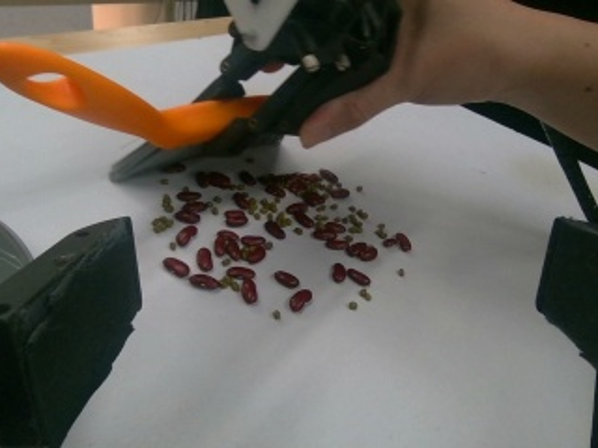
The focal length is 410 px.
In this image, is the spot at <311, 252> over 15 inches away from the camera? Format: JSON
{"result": false}
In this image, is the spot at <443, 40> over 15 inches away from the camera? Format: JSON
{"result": false}
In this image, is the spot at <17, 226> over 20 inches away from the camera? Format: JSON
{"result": false}
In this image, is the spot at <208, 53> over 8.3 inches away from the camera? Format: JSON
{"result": true}
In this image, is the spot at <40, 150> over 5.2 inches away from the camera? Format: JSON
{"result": true}
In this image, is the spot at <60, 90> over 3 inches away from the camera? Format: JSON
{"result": true}
